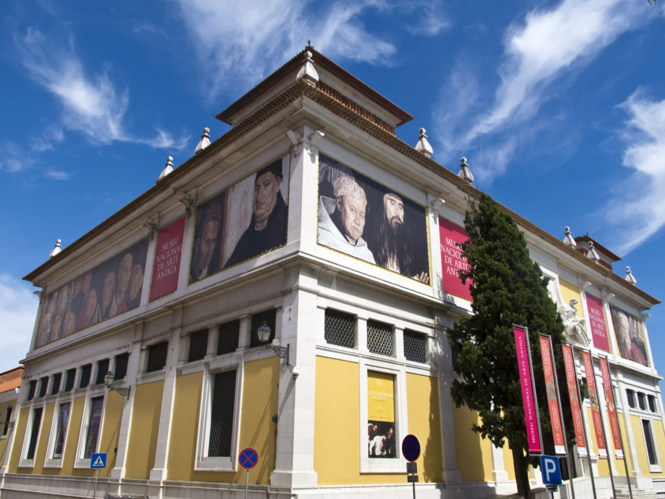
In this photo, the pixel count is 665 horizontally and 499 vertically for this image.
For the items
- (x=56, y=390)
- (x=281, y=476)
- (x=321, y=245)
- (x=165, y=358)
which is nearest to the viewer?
(x=281, y=476)

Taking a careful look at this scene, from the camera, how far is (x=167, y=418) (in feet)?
65.0

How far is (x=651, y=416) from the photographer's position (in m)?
33.6

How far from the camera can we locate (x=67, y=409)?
2750 centimetres

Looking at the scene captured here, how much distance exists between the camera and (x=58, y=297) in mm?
33719

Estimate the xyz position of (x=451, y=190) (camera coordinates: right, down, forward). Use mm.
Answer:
(5385, -2700, 23797)

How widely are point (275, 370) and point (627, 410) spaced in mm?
25173

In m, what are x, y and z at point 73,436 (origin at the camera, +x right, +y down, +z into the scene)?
(-12.68, 9.18, 25.67)

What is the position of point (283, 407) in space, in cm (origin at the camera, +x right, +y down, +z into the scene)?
(-144, 462, 1536)

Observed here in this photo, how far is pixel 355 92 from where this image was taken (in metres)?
25.7

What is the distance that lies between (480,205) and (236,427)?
12222 millimetres

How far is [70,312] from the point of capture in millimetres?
31172

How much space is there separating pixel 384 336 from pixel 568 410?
666cm

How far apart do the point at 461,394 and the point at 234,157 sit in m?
12.7

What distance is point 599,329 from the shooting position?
1281 inches

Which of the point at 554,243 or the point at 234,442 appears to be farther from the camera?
the point at 554,243

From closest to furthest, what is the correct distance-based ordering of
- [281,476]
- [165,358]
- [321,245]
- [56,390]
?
[281,476], [321,245], [165,358], [56,390]

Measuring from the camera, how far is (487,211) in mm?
20297

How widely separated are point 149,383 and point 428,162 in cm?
1504

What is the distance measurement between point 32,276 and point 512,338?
107ft

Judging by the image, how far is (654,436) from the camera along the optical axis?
1284 inches

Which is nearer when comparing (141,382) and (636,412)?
(141,382)

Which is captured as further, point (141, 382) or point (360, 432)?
point (141, 382)
